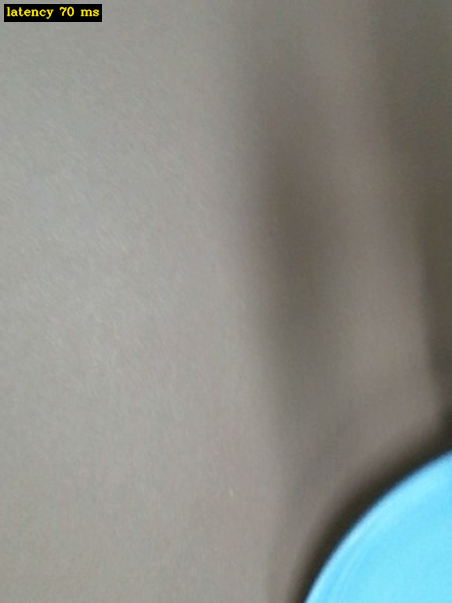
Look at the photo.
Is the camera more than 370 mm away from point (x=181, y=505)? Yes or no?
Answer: No
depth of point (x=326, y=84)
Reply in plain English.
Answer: About 218 mm from the camera.
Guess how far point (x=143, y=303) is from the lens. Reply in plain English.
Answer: I'd estimate 219 mm.
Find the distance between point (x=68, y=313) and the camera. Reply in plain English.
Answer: The depth is 218 mm.
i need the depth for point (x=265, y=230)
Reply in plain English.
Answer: 220 mm or so.
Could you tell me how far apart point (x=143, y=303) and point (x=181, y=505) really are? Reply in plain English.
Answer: Around 75 mm.
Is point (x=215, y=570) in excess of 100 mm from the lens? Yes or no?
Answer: Yes
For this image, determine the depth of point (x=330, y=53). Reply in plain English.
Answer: Approximately 218 mm.
